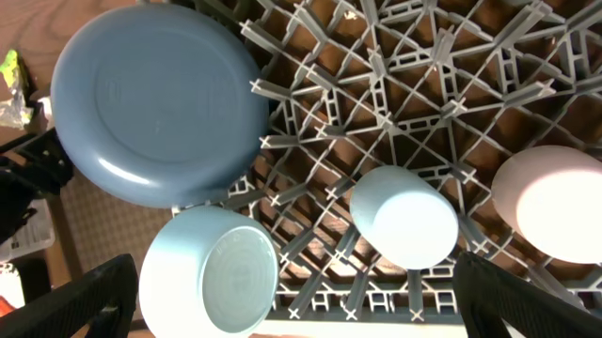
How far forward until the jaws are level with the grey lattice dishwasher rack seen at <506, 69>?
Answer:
About 22.1 cm
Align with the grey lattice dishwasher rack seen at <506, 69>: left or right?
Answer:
Right
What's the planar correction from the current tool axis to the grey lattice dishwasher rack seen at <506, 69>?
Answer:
Right 19.0 cm, then up 3.8 cm
